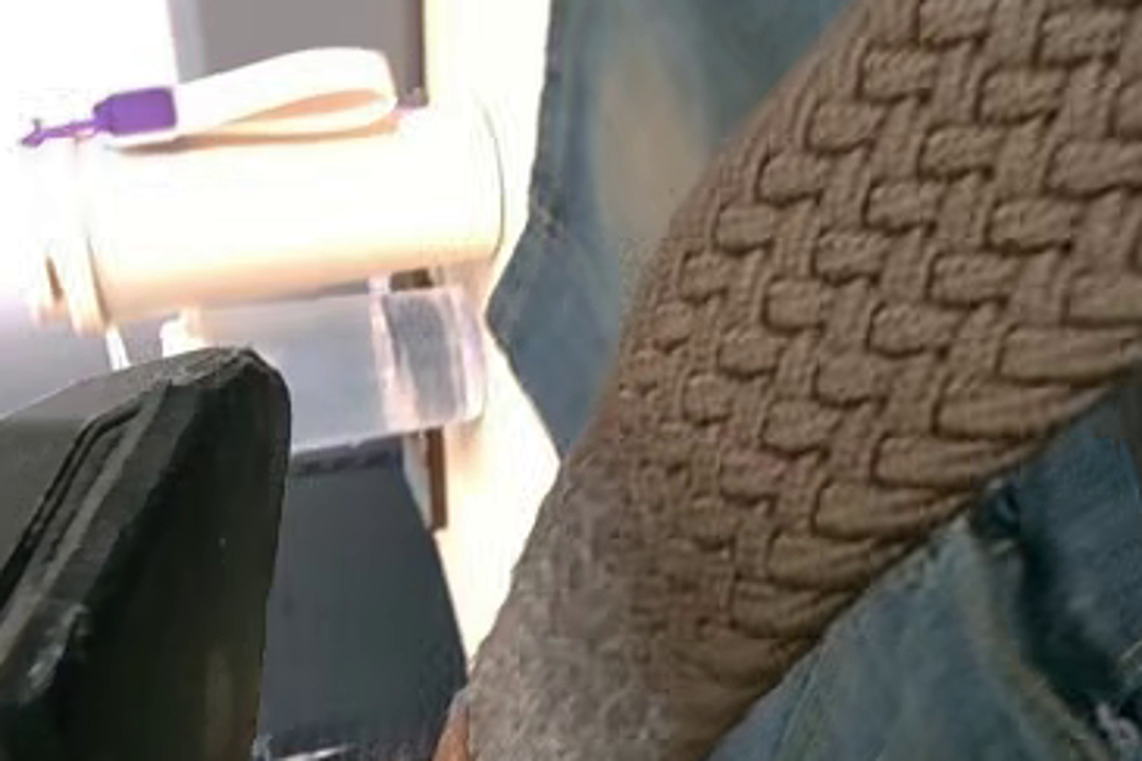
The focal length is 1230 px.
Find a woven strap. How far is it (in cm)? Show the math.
Pixel: (1027, 173)
Edges: (812, 58), (1106, 383)
Span in pixels = √((1106 − 812)² + (383 − 58)²) = 438 px
Physical span ≈ 2.5 cm
Depth = focal length × physical span / span in pixels = 1230 × 2.5 / 438 = 7.0 cm
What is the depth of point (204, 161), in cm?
48.3
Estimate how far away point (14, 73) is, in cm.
69.0
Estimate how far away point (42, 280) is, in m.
0.48
